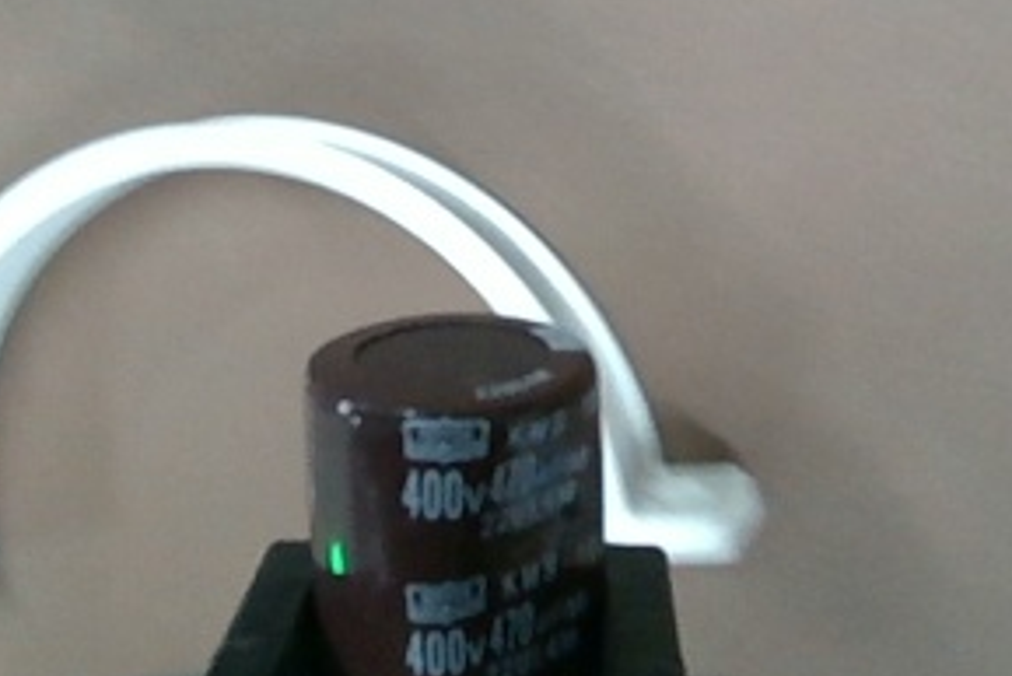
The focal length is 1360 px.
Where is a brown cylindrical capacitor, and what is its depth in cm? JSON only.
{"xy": [453, 422], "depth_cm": 12.7}
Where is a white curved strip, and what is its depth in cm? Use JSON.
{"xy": [695, 509], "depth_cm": 24.5}
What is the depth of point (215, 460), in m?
0.291
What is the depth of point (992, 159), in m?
0.245
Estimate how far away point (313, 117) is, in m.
0.275
